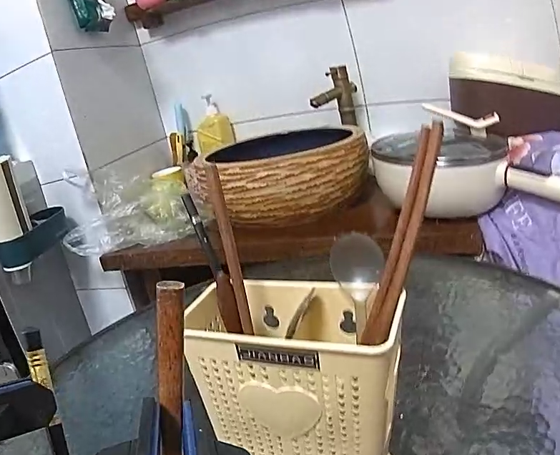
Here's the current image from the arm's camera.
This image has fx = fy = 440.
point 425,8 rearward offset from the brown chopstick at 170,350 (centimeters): 89.1
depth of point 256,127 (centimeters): 122.8
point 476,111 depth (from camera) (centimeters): 87.1
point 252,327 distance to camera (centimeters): 31.6
